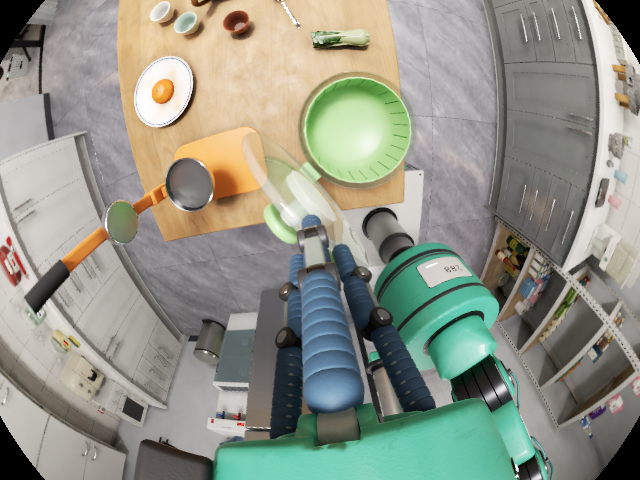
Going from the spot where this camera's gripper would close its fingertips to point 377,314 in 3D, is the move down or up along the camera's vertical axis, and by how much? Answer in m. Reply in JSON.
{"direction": "down", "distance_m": 0.032}

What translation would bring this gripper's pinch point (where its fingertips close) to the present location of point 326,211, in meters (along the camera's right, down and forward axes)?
(0.010, -0.048, 0.109)

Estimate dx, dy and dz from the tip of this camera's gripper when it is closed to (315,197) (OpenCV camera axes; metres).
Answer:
(-0.005, -0.067, 0.109)

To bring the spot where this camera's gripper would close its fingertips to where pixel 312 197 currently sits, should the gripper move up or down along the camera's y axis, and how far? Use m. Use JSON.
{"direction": "up", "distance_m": 0.064}

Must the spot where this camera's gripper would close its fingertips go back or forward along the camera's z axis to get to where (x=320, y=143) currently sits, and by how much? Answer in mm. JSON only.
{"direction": "forward", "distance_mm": 300}

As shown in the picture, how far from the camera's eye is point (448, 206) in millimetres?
1440

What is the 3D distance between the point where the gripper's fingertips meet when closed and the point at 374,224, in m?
0.870

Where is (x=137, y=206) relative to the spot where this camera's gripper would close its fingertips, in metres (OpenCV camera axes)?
(-0.322, -0.070, 0.117)

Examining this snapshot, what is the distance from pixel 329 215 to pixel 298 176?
0.221 ft

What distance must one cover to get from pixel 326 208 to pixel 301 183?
50 mm

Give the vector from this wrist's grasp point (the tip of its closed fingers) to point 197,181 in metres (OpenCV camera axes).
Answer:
(-0.230, -0.121, 0.186)

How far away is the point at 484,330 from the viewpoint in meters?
0.390

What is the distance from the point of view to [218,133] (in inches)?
17.60

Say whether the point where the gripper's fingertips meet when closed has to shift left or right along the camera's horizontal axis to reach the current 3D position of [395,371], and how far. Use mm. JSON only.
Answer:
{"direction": "right", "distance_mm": 39}

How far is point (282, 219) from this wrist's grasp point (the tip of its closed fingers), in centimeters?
13.6

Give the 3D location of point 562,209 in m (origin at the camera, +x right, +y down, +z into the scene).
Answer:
(1.379, -0.173, 0.689)

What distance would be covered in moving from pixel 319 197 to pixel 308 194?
4.7 cm

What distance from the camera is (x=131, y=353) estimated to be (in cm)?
113.6

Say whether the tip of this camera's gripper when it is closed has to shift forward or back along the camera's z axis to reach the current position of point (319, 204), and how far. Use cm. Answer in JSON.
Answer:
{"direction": "forward", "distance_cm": 10.1}

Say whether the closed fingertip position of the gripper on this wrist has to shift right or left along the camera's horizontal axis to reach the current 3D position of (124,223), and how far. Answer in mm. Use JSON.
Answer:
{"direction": "left", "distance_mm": 304}
